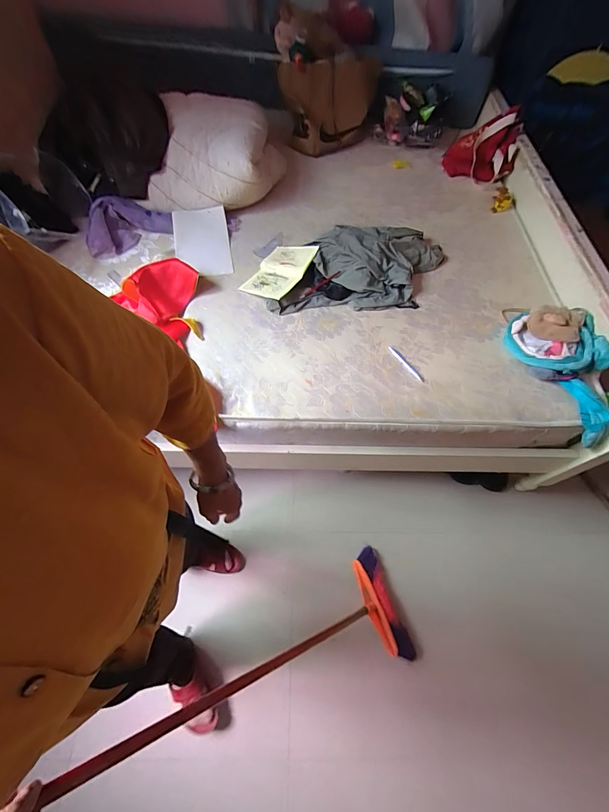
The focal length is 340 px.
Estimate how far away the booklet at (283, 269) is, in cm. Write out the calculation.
Endpoints: (238, 290), (318, 246)
True span ≈ 29.7 cm
Span in the image = sqrt((318 - 238)^2 + (290 - 246)^2) = 91 px
Depth = focal length * true span / span in the image = 340 * 29.7 / 91 = 111.0 cm
